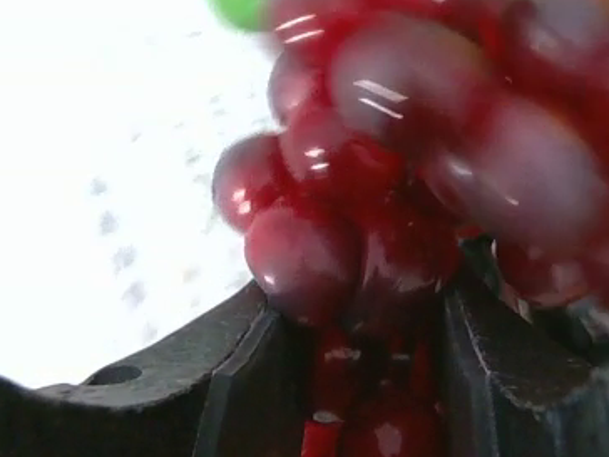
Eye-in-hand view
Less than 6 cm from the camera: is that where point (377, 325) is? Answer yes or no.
No
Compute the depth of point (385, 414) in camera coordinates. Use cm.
11.3 cm
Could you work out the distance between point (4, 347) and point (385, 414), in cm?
34.0 cm
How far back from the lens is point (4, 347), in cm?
39.9 cm
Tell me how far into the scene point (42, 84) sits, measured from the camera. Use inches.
11.6 in
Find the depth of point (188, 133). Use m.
0.254 m
